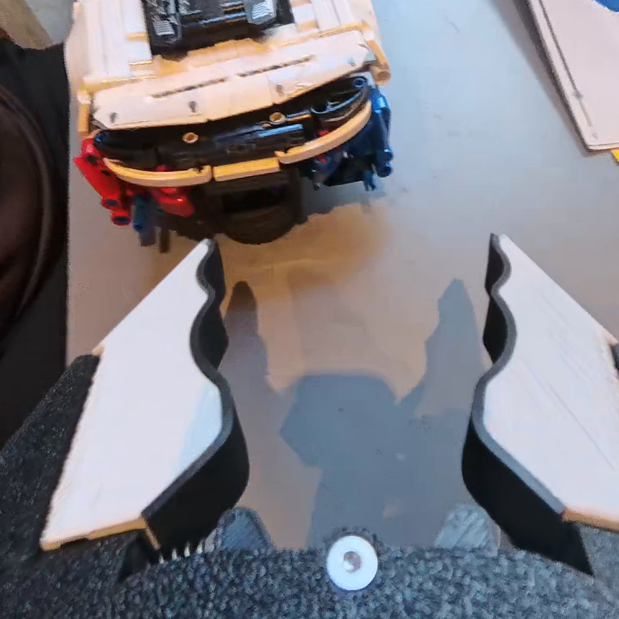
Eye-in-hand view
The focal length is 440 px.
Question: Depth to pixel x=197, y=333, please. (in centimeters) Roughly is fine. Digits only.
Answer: 10

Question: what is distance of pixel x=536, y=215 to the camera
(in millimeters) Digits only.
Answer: 199

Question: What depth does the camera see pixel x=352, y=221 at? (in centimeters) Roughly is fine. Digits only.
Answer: 21

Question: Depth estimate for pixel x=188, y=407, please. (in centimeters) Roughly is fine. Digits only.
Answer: 8

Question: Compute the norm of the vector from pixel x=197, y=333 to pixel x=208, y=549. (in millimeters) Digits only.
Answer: 40

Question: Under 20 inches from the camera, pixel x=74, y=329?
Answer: Yes

